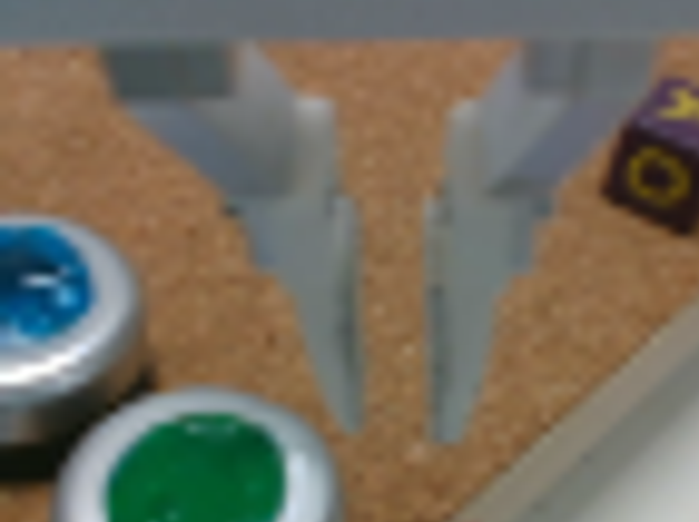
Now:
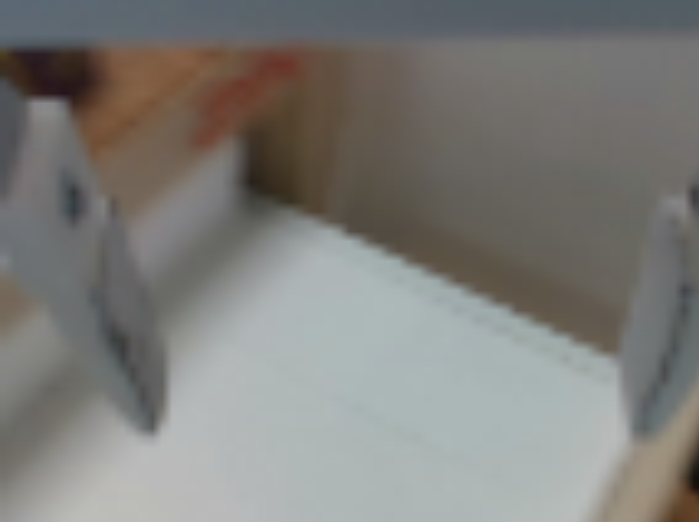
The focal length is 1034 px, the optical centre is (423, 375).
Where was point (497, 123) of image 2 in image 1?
out of view
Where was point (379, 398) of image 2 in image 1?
out of view
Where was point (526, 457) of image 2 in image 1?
out of view
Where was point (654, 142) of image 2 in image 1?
out of view
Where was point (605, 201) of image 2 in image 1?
out of view
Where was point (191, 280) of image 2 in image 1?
out of view
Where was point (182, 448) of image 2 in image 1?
out of view
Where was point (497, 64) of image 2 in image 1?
out of view
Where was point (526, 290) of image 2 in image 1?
out of view
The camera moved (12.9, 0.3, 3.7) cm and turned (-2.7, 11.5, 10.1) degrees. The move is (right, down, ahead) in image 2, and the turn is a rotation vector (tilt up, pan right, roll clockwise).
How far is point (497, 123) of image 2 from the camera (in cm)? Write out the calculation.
Match in image 1: out of view, so can't triangulate
Depth: about 52.7 cm
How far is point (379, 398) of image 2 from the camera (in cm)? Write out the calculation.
Match in image 1: out of view, so can't triangulate
Depth: about 42.8 cm
